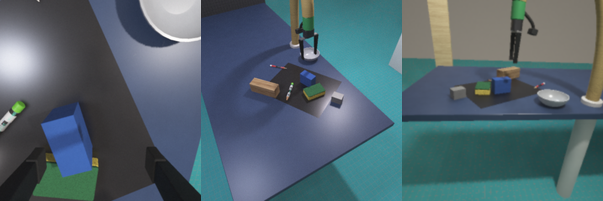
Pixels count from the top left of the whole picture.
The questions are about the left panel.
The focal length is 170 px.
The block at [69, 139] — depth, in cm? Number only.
22.2
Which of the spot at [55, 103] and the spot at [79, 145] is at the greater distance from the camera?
spot at [55, 103]
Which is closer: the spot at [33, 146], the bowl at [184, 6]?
bowl at [184, 6]
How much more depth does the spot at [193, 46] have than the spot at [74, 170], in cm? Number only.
3.7
